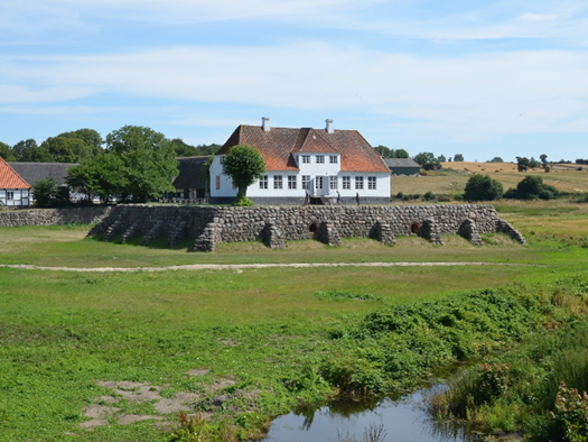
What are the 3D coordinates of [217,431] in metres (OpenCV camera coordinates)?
(-1.23, 3.38, 11.88)

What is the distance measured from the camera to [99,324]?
18426 millimetres

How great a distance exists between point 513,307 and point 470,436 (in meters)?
9.68

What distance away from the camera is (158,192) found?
64.6 m

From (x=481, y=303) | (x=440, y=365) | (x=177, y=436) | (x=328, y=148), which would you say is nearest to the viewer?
(x=177, y=436)

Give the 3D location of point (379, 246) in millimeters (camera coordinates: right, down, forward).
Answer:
(4837, 1434, 42255)

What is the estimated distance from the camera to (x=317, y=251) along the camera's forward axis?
3890 cm

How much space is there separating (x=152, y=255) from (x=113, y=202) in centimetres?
3136

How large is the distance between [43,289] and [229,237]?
16.7m

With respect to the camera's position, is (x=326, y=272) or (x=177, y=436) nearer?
(x=177, y=436)

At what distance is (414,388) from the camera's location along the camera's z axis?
51.2 feet

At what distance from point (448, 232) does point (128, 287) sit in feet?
86.5

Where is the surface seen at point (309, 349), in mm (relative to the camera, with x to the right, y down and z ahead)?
(356, 2922, 16877)

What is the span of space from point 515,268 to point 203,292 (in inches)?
569

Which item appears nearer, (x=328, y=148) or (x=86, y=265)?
(x=86, y=265)

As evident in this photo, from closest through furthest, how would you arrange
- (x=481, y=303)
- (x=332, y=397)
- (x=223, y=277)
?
(x=332, y=397), (x=481, y=303), (x=223, y=277)

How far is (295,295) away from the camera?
23.6m

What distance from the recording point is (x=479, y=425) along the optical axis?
13.4m

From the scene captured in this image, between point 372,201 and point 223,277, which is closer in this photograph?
point 223,277

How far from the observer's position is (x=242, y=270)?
2944cm

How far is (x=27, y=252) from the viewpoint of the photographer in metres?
37.3

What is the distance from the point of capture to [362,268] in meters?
30.7

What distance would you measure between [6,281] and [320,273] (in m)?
11.7
